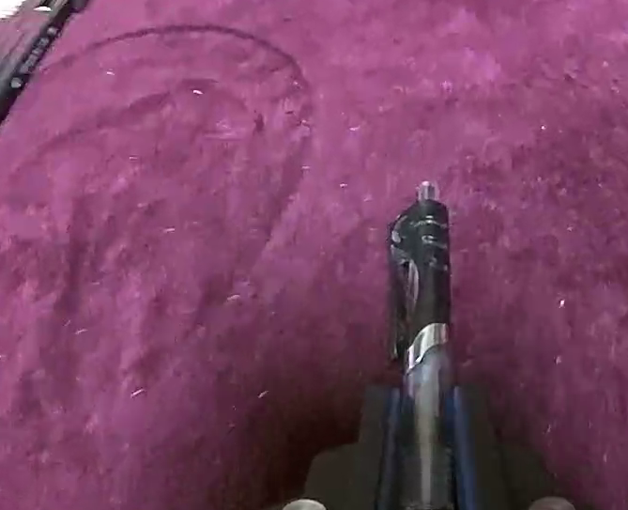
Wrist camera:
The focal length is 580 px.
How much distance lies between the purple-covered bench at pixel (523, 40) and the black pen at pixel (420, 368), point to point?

15.8cm

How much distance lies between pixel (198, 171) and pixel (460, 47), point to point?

11.6cm

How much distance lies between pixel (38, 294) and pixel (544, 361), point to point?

16.5cm

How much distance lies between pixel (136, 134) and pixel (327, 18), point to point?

10.4cm

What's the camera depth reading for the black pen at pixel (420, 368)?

12.5cm

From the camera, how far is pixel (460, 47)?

22.0cm

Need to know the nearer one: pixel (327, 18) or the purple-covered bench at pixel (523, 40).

the purple-covered bench at pixel (523, 40)

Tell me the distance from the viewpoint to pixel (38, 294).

18.9cm

